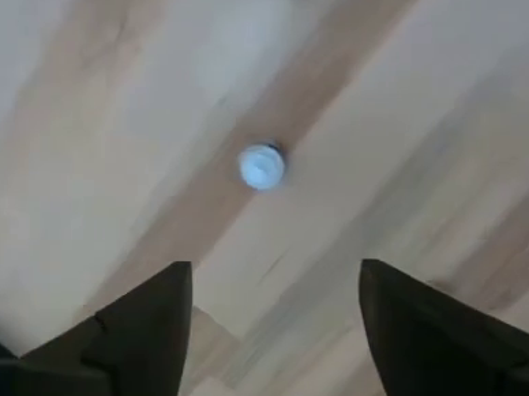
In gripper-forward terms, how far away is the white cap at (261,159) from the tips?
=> Close to 92 millimetres.
